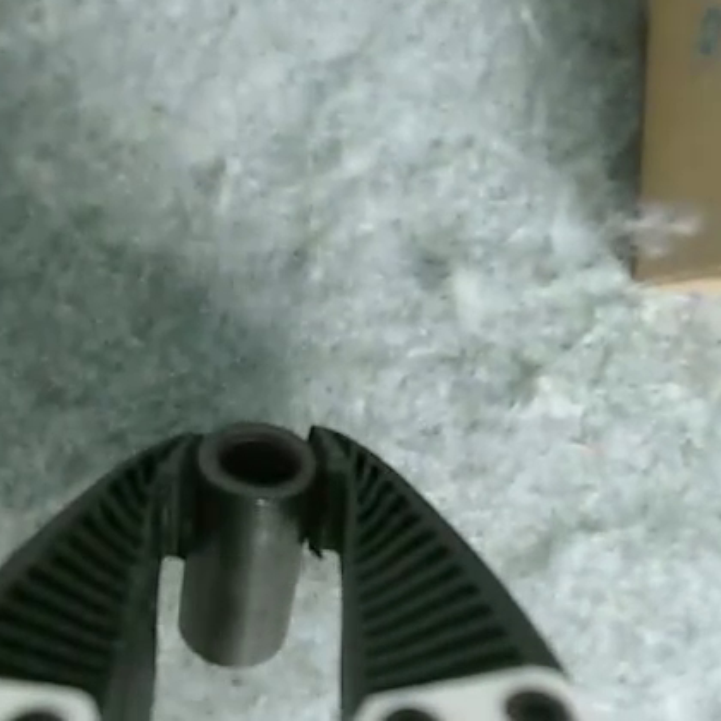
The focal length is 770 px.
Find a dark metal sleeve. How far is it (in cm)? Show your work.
Pixel: (258, 471)
Edges: (234, 664), (260, 425)
Size in the image = √((260 - 234)² + (664 - 425)²) = 240 px
Physical size ≈ 3.7 cm
Depth = focal length · physical size / size in the image = 770 · 3.7 / 240 = 11.9 cm
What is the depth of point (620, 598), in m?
0.138
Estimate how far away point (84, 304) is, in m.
0.142
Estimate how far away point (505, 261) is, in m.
0.142
